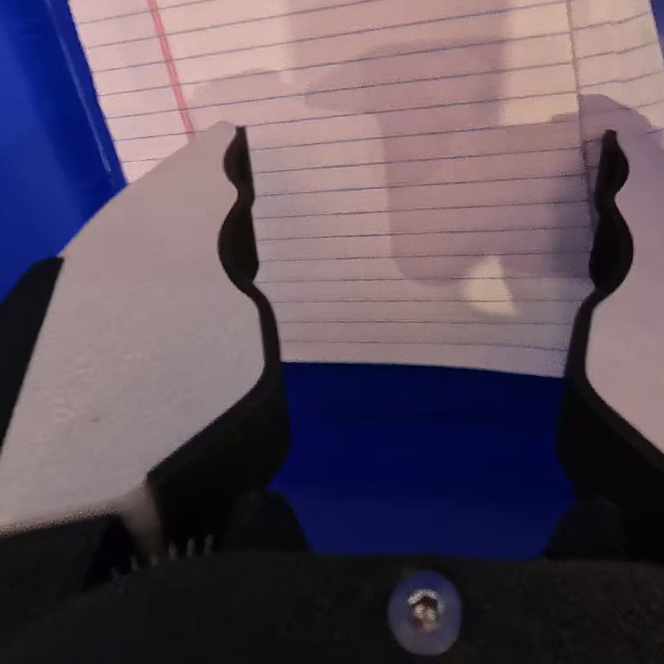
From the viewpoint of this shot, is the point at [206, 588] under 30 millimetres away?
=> no
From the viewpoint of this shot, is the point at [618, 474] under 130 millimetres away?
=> yes
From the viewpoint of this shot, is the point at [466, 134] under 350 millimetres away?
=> yes
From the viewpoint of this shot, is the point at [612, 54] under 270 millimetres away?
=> yes
